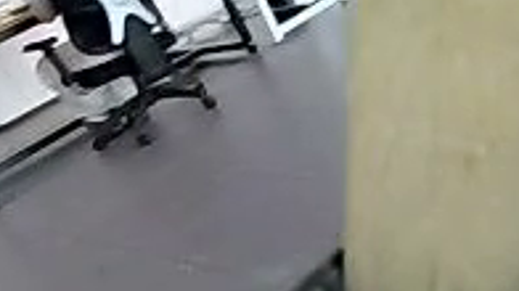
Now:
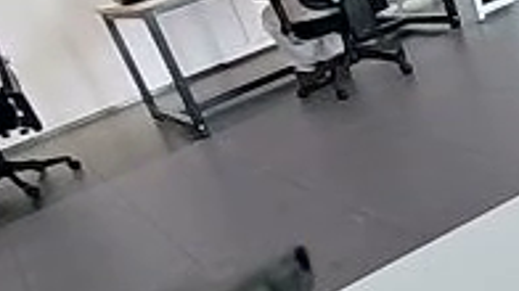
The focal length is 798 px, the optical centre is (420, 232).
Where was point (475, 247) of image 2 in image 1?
out of view
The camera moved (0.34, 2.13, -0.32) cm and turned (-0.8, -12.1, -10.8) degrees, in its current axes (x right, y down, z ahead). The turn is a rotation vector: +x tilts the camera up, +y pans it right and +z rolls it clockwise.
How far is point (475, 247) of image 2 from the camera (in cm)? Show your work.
In image 1: out of view, so can't triangulate
Estimated depth: about 48.0 cm
